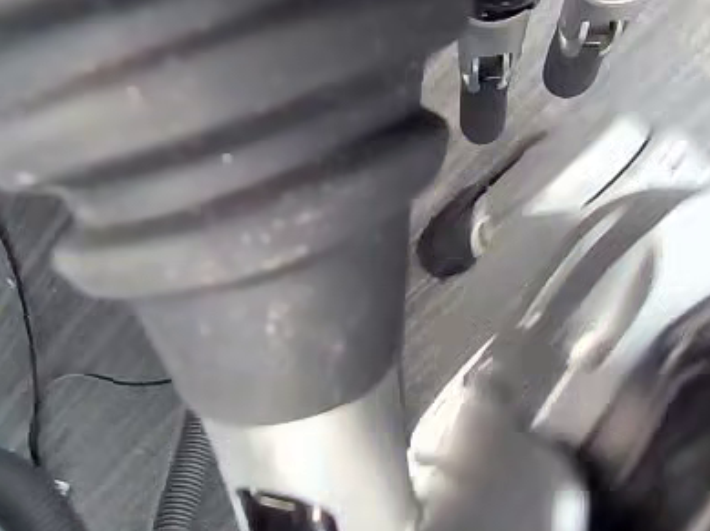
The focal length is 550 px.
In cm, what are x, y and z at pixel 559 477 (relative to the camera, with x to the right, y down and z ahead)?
(3.5, 3.7, 10.2)

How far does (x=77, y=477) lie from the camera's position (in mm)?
787

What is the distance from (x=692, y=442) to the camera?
9.4 cm

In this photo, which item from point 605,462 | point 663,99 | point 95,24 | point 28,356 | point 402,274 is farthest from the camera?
point 28,356

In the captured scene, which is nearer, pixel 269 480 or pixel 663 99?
pixel 269 480

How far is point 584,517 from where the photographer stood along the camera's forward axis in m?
0.097

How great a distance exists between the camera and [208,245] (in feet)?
0.167

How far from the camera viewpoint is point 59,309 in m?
0.742

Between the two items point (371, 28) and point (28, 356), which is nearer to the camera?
point (371, 28)

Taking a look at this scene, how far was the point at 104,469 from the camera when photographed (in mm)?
773

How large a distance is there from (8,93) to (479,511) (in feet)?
0.320

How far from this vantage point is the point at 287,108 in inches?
1.90

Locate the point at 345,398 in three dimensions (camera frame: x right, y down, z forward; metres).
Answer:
(-0.001, 0.016, 0.065)

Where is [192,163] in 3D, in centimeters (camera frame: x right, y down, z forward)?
(-1.5, -0.9, 4.8)

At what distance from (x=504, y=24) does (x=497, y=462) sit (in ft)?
0.422

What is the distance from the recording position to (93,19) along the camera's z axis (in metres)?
0.043

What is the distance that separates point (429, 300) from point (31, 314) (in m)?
0.565

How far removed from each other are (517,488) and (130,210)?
0.280 ft

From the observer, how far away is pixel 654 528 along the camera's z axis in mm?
92

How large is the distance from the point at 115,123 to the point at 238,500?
1.98 inches

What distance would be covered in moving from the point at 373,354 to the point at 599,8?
0.538 ft

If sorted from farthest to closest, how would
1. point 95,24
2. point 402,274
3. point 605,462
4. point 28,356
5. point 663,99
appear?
point 28,356, point 663,99, point 605,462, point 402,274, point 95,24
